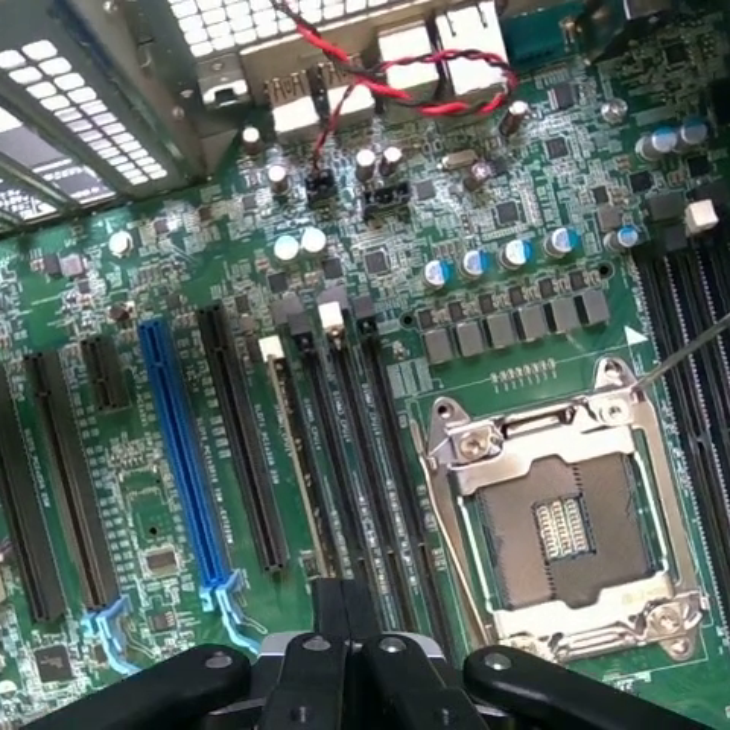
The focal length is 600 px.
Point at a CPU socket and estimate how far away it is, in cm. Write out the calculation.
Pixel: (557, 502)
Edges: (533, 410), (595, 655)
Size in the image = √((595 − 533)² + (655 − 410)²) = 253 px
Physical size ≈ 8.4 cm
Depth = focal length × physical size / size in the image = 600 × 8.4 / 253 = 19.9 cm
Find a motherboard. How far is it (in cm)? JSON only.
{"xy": [269, 379], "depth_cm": 20.5}
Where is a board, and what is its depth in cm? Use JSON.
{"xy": [204, 239], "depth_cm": 20.7}
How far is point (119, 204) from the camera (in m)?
0.21
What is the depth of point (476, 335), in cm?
19.5
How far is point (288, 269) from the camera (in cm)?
20.5
